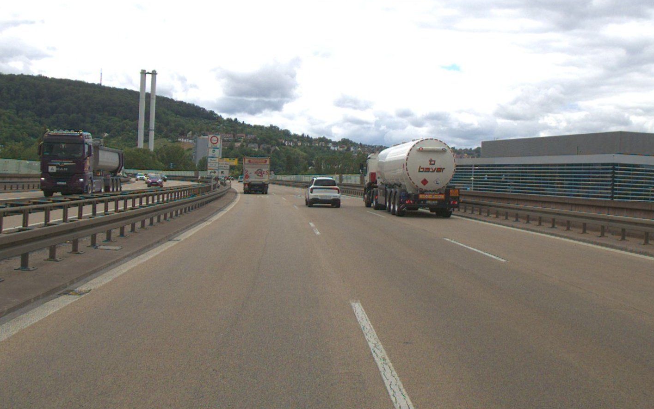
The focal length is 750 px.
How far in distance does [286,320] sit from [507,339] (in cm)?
237

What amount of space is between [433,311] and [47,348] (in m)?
4.48

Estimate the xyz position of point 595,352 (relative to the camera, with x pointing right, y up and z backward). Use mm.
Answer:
(2495, -1312, -7090)

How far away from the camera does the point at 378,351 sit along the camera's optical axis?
22.5 ft

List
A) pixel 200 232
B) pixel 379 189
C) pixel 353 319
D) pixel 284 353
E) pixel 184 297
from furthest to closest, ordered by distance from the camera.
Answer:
pixel 379 189
pixel 200 232
pixel 184 297
pixel 353 319
pixel 284 353

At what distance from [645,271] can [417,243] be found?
21.4 feet

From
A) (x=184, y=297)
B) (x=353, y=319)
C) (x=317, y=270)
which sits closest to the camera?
(x=353, y=319)

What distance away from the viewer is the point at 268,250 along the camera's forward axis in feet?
54.0

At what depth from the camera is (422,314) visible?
350 inches

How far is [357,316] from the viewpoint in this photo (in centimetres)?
863

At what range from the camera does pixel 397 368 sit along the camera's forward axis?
625cm

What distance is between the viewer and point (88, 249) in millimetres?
14673

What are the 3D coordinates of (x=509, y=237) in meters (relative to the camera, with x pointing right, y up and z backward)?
(5.32, -0.91, -22.03)

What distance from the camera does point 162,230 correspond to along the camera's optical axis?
67.4 ft

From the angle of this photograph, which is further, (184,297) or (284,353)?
(184,297)

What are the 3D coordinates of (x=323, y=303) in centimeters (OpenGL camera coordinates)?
(-5, -120, -954)

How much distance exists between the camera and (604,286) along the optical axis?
38.4 ft

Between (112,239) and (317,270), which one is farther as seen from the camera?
(112,239)

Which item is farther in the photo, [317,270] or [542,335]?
[317,270]

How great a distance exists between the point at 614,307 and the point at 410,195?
23157 mm

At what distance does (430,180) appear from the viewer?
32.2 meters

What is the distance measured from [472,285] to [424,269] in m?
2.14

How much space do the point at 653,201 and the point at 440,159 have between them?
11.8 metres
